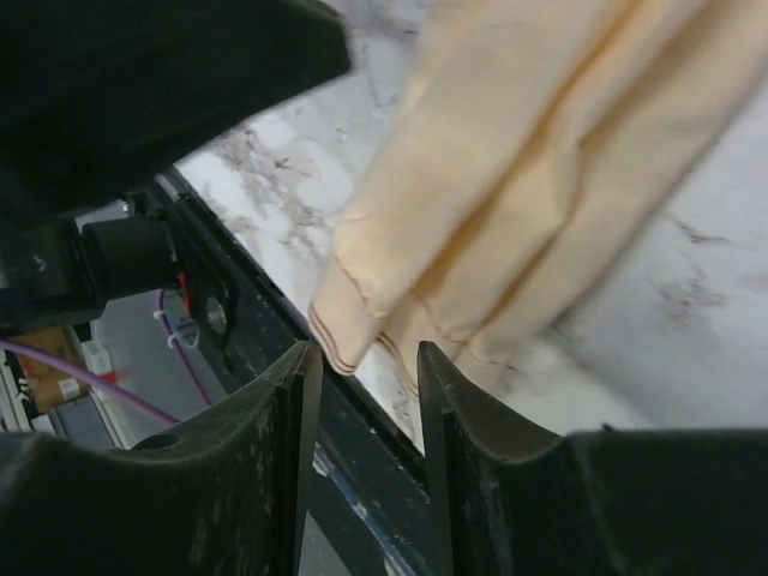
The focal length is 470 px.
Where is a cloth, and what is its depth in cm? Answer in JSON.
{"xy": [553, 117], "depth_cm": 12.6}
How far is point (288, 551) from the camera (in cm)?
9.9
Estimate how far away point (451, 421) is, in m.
0.084
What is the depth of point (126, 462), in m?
0.041
